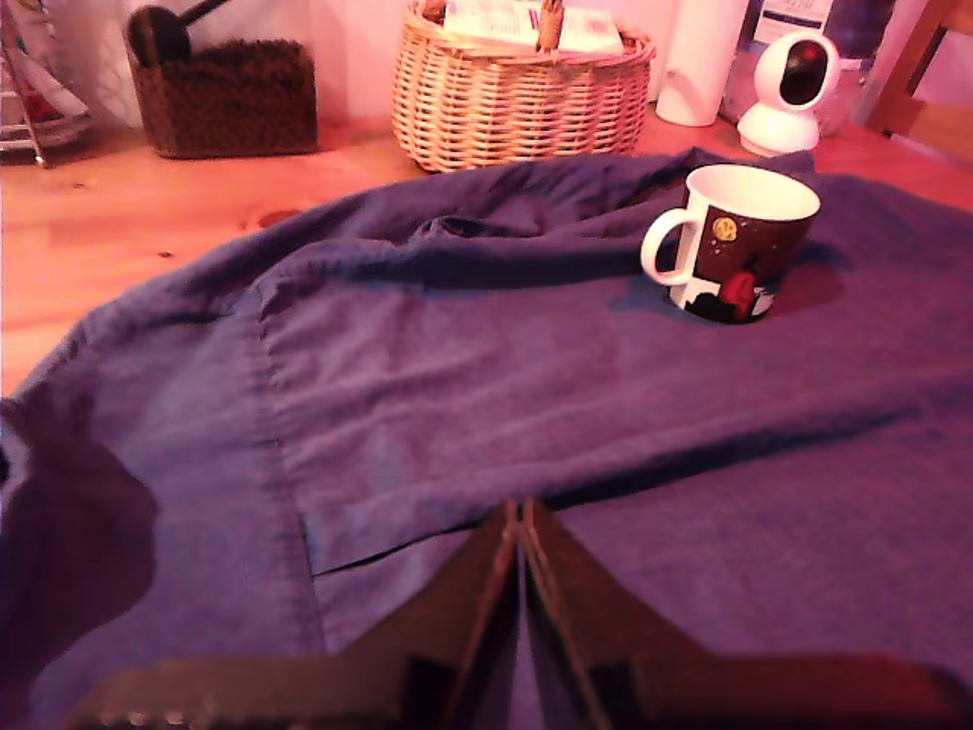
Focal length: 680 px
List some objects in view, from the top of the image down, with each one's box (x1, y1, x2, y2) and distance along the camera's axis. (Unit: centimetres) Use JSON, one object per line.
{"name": "wicker basket", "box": [392, 0, 655, 172], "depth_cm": 54.0}
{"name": "wooden chair", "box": [867, 0, 973, 160], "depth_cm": 88.1}
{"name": "white cylinder", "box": [657, 0, 748, 126], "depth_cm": 75.2}
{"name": "black ladle", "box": [128, 0, 230, 67], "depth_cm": 53.2}
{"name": "white security camera", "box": [737, 30, 841, 157], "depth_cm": 68.8}
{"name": "dark brown woven box", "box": [129, 41, 318, 158], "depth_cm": 57.6}
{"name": "purple cloth", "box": [0, 151, 973, 730], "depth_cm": 32.4}
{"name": "mug", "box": [642, 164, 821, 324], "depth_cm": 41.3}

